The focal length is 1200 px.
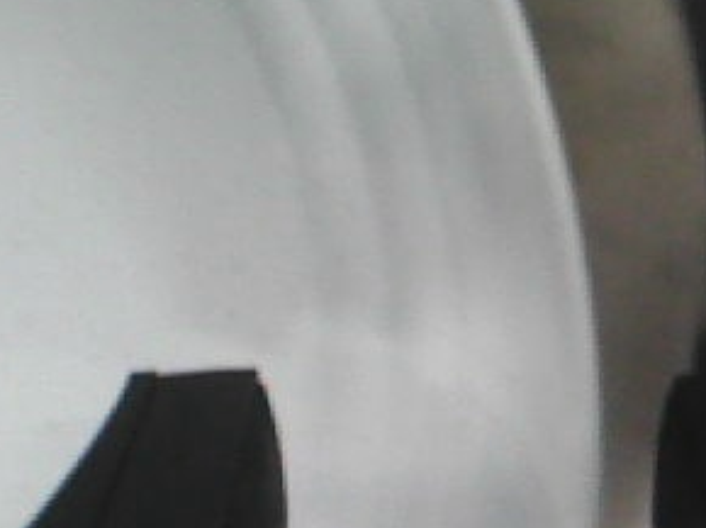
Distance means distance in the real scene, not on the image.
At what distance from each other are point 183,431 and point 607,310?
0.157 ft

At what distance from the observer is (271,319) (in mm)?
141

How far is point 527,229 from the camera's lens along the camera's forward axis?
116 millimetres

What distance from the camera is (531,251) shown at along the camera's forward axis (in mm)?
116

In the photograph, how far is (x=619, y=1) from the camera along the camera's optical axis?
0.384 ft

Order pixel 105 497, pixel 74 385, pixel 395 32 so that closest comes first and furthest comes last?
pixel 105 497
pixel 395 32
pixel 74 385

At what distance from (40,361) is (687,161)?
0.280ft

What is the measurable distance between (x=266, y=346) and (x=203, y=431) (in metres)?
0.043

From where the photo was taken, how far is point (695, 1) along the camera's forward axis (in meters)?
0.116

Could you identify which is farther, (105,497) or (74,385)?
(74,385)

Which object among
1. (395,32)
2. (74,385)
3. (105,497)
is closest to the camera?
(105,497)

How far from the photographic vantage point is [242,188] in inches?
5.42

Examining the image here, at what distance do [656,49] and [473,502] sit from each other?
0.052 m

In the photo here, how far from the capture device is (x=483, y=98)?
0.113m

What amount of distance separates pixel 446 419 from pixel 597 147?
0.111ft

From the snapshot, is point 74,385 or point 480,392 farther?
point 74,385

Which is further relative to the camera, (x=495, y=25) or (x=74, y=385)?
(x=74, y=385)

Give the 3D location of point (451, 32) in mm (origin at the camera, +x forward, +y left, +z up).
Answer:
(112, -9, 22)

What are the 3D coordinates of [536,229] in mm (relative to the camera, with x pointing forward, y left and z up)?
(115, -18, 3)

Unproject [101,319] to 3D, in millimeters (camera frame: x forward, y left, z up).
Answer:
(151, 31, -7)

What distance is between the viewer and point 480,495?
130 millimetres

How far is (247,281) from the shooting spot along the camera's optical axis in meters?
0.141
